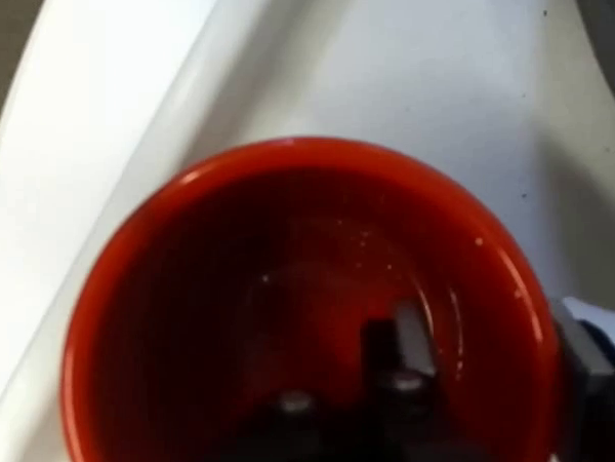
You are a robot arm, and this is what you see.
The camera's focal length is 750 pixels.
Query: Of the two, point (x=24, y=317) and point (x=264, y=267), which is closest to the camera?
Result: point (x=264, y=267)
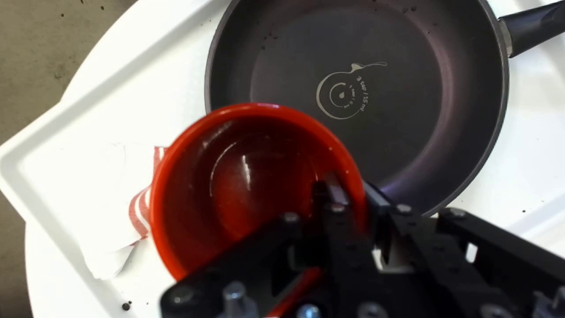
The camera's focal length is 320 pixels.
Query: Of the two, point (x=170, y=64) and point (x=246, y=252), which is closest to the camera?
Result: point (x=246, y=252)
